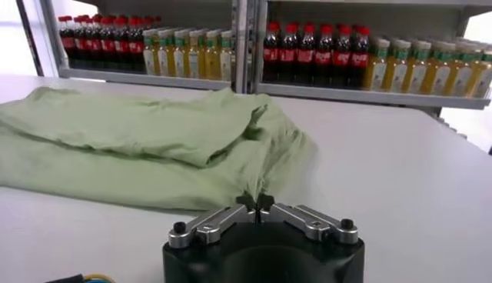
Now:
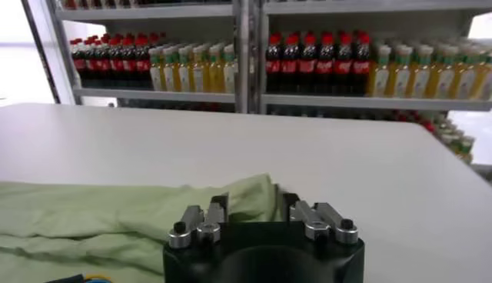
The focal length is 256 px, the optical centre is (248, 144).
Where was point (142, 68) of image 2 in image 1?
[135, 49]
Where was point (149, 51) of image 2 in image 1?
[143, 32]
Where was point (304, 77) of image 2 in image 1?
[301, 67]
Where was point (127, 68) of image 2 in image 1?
[119, 49]
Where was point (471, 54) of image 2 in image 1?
[467, 51]
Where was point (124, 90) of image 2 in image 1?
[114, 72]
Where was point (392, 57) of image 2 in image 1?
[390, 51]
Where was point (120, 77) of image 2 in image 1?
[111, 58]
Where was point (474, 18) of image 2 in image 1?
[470, 18]
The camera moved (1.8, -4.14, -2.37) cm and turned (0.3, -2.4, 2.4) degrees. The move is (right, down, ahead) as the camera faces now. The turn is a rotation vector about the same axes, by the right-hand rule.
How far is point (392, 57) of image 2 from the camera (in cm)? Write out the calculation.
Match in image 1: (390, 51)
Lens distortion: small
Corrected for the turn = (390, 51) rotated by (-0.3, 2.4, -2.4) degrees = (400, 44)
Shift in y = 44 - 57 = -13 px
Pixels from centre = 44 - 144 = -100 px
Depth = (focal length · move down - pixels from centre · move ahead) / shift = (256 · (-4.14) - (-100) · (-2.37)) / (-13) = (-1059.84 - 237) / (-13) = -1296.84 / (-13) = 99.8 cm
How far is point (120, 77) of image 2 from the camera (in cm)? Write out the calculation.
Match in image 1: (111, 58)
Lens distortion: small
Corrected for the turn = (111, 58) rotated by (-0.3, 2.4, -2.4) degrees = (121, 67)
Shift in y = 67 - 77 = -10 px
Pixels from centre = 67 - 144 = -77 px
Depth = (focal length · move down - pixels from centre · move ahead) / shift = (256 · (-4.14) - (-77) · (-2.37)) / (-10) = (-1059.84 - 182.49) / (-10) = -1242.33 / (-10) = 124.2 cm
